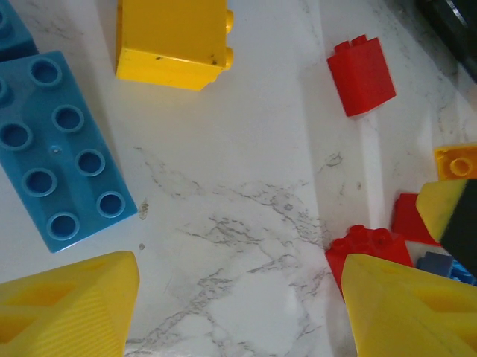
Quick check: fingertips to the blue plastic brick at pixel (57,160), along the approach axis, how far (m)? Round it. Approx. 0.02 m.
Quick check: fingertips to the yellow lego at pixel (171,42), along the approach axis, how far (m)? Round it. Approx. 0.05 m.
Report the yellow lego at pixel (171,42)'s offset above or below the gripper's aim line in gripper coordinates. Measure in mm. In the end effector's frame, the vertical correction needed to align with the yellow lego at pixel (171,42) is 63 mm up.
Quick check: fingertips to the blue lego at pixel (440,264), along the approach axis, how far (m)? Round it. Approx. 0.08 m.
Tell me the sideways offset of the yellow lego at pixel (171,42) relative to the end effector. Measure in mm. Roughly 25 mm left for the yellow lego at pixel (171,42).
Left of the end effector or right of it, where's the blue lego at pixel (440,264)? Right.
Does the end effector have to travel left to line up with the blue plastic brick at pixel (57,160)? Yes
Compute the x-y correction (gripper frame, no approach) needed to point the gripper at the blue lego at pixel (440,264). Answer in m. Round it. The alignment correction needed for the blue lego at pixel (440,264) in the end effector's frame is 0.14 m right and 0.08 m down.
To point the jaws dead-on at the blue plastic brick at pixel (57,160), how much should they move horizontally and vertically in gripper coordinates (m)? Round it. The in-plane displacement from the gripper axis to the blue plastic brick at pixel (57,160) amounts to 0.06 m left and 0.03 m up.
